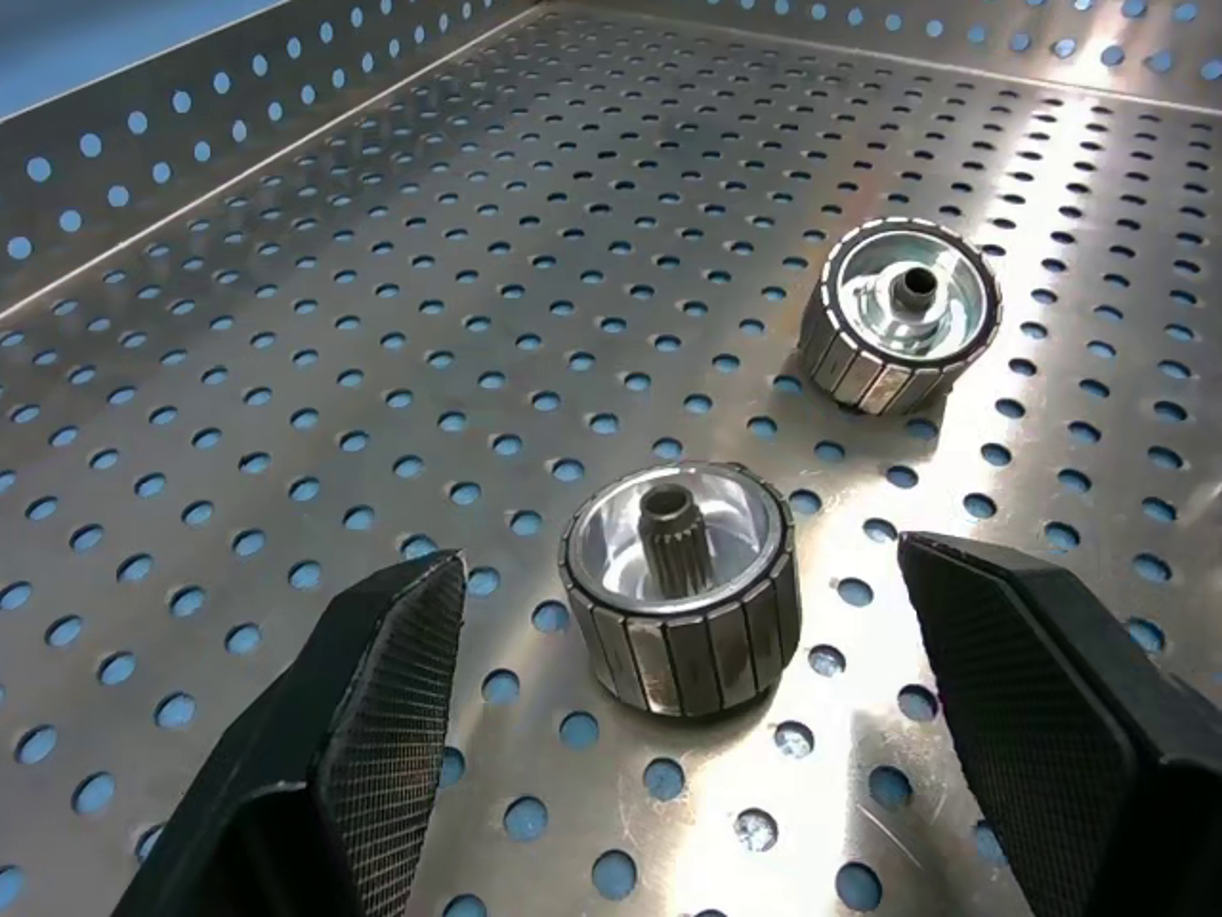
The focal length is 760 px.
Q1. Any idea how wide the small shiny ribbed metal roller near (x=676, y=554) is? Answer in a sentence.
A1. It measures about 0.033m.

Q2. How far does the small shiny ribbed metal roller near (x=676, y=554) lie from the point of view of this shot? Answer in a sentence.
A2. It's about 0.109m away.

